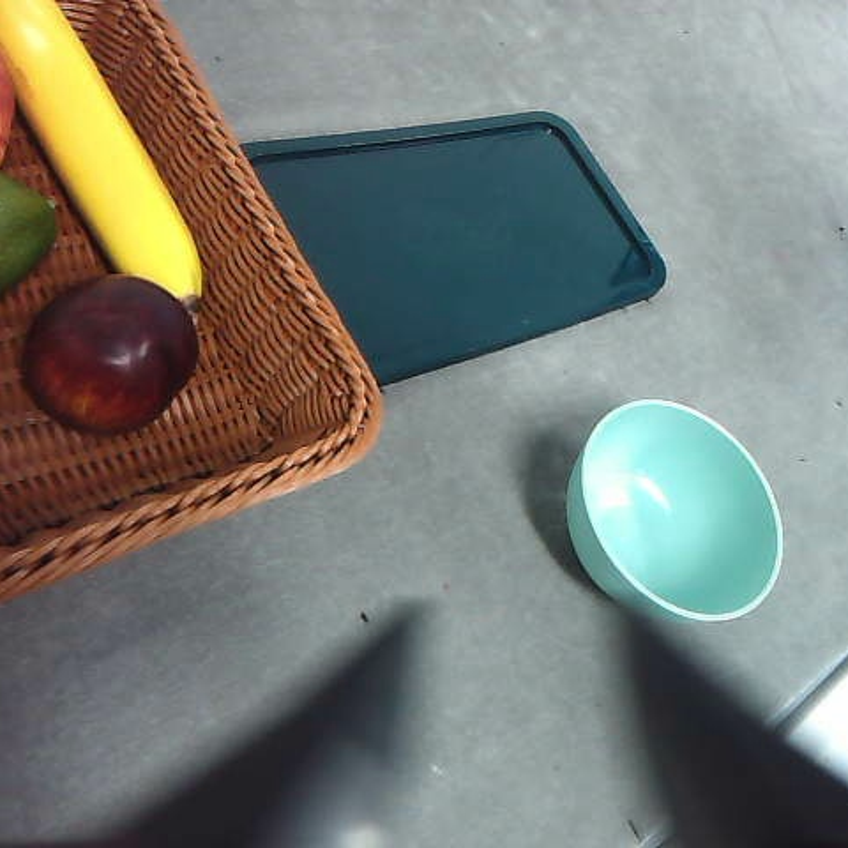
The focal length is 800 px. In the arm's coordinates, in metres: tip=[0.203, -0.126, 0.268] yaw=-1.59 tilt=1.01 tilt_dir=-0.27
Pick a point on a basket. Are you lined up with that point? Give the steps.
Basket: at (280, 378)
Going straight down, the gripper lands at: (292, 839)
Offset right in the picture ≈ -0.041 m
Offset up in the picture ≈ 0.184 m
Picture right, in the arm's axes = (cos(yaw), sin(yaw)) = (cos(-1.59), sin(-1.59)) = (-0.019, -1.000)
Picture up, in the arm's axes = (-sin(yaw), cos(yaw)) = (1.000, -0.019)
Move = offset right · picture right + offset up · picture up = -0.041 · (-0.019, -1.000) + 0.184 · (1.000, -0.019) = (0.185, 0.038) m
Goal = tip + move = (0.203, -0.126) + (0.185, 0.038) = (0.388, -0.088) m
Distance to move = √(0.185² + 0.038²) = 0.189 m
Lined up (within 0.02 m)? 0.189 ≥ 0.02, so no
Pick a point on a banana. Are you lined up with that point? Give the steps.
Banana: at (92, 149)
Going straight down, the gripper lands at: (292, 839)
Offset right in the picture ≈ -0.139 m
Offset up in the picture ≈ 0.262 m
Picture right, in the arm's axes = (cos(yaw), sin(yaw)) = (cos(-1.59), sin(-1.59)) = (-0.019, -1.000)
Picture up, in the arm's axes = (-sin(yaw), cos(yaw)) = (1.000, -0.019)
Move = offset right · picture right + offset up · picture up = -0.139 · (-0.019, -1.000) + 0.262 · (1.000, -0.019) = (0.265, 0.134) m
Goal = tip + move = (0.203, -0.126) + (0.265, 0.134) = (0.468, 0.008) m
Distance to move = √(0.265² + 0.134²) = 0.297 m
Lined up (within 0.02 m)? 0.297 ≥ 0.02, so no
